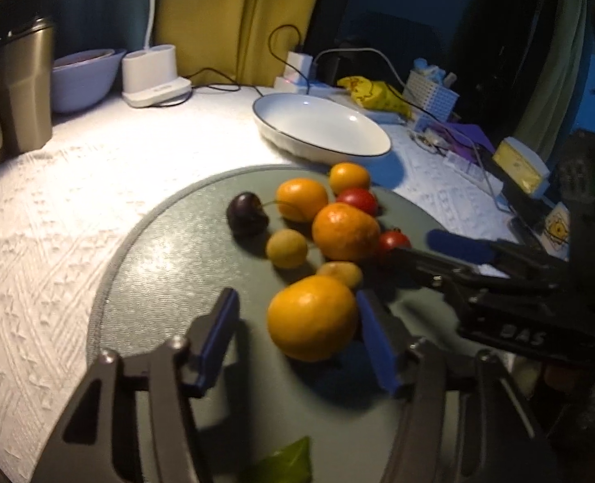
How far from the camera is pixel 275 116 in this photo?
299 millimetres

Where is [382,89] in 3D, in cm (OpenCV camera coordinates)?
(15.3, -27.1, 37.2)

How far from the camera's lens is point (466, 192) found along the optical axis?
1.062 ft

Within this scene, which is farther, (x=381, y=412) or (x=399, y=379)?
(x=381, y=412)

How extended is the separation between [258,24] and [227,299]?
444 mm

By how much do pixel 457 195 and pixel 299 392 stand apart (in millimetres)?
334

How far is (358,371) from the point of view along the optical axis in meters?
0.125

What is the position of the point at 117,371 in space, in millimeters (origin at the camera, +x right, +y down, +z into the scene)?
(-58, 43, 58)

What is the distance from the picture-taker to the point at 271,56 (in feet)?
1.203

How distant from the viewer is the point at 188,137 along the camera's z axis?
238 millimetres

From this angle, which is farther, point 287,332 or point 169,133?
point 169,133

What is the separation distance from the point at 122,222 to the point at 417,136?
49.0 centimetres

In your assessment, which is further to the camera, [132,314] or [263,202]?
[263,202]

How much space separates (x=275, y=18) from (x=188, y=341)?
18.71 inches

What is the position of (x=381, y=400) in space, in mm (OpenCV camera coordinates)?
(47, 90, 115)

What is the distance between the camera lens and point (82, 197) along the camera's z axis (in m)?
0.148

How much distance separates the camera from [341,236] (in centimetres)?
14.4

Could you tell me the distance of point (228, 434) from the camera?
0.089m

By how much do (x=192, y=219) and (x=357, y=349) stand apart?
138 millimetres

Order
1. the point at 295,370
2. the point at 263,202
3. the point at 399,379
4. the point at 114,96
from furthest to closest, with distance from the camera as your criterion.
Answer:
the point at 114,96, the point at 263,202, the point at 295,370, the point at 399,379

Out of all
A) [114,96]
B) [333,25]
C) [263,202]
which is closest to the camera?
[263,202]

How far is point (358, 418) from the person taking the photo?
10.6 cm

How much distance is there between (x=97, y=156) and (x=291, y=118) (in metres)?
0.247
